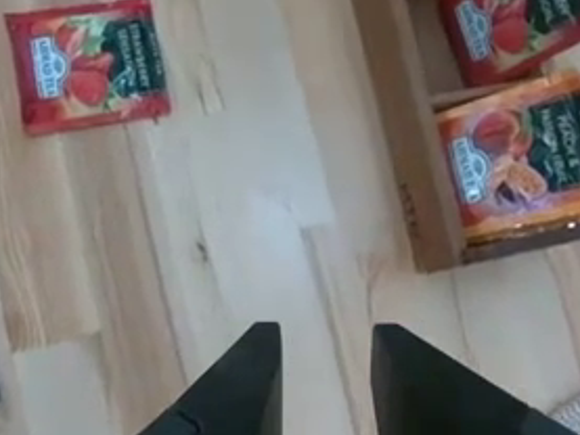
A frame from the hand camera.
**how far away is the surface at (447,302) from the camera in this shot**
Depth: 0.370 m.

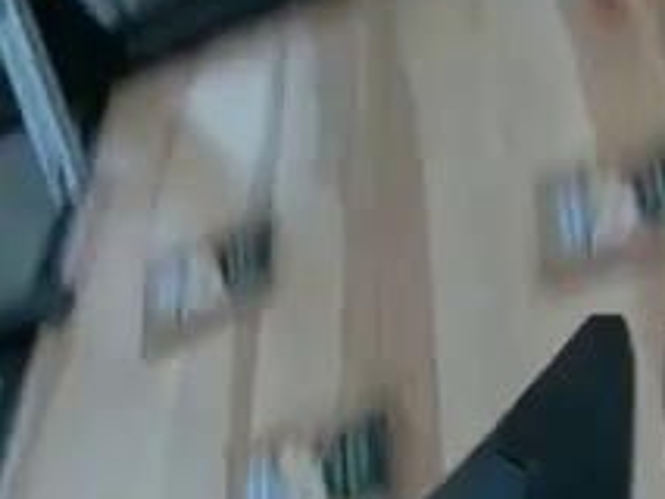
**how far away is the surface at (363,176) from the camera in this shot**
Depth: 0.535 m.

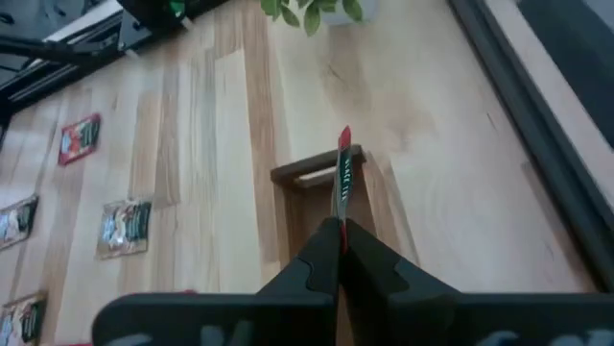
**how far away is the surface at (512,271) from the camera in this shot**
Depth: 0.206 m.

